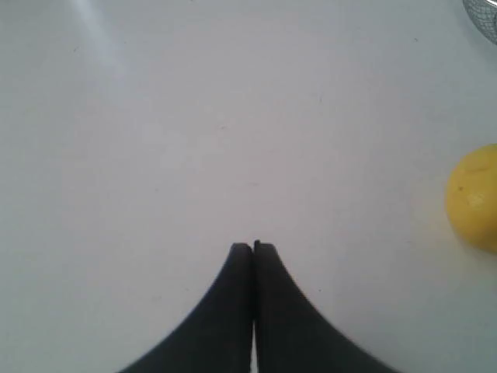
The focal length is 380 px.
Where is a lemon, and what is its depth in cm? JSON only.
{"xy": [471, 186], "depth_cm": 19.9}
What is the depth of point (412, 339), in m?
0.20
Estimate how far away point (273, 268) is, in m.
0.10
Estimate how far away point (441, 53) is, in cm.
34.6
